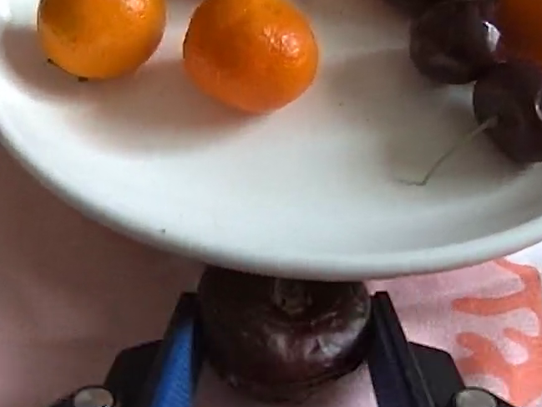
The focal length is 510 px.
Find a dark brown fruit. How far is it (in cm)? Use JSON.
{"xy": [275, 336], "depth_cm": 10.4}
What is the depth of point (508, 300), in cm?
12.5
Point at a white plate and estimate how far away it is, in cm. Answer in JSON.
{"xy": [293, 192], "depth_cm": 13.6}
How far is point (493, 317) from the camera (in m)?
0.124
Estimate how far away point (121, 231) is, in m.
0.102
